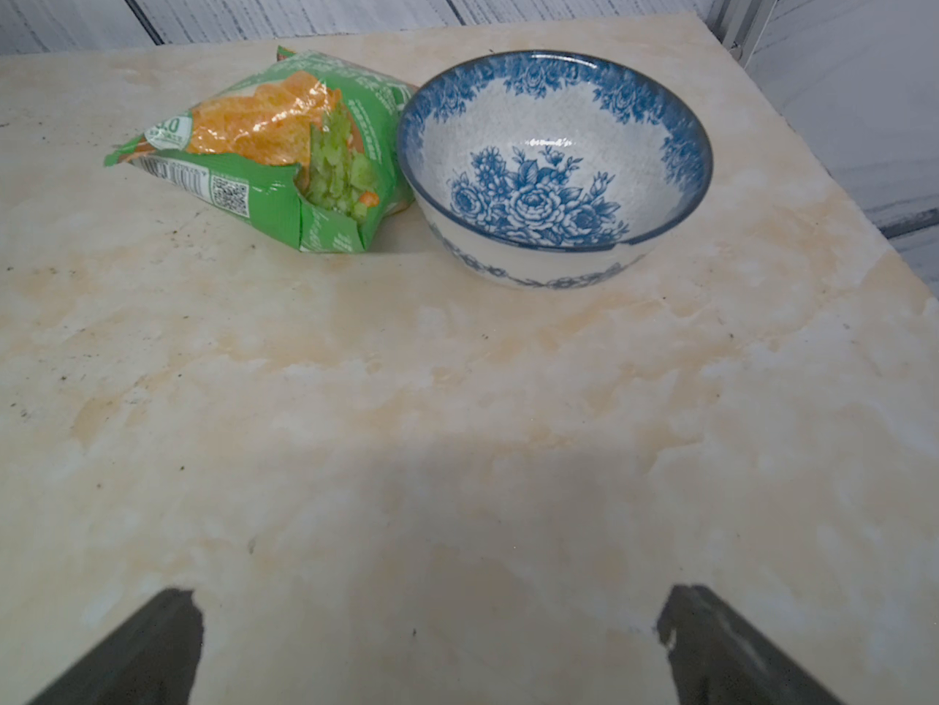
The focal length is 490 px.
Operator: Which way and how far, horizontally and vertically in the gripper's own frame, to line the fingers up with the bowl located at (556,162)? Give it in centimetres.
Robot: right by 5.6 and up by 4.3
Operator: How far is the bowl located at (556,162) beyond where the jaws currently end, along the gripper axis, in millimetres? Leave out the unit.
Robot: 175
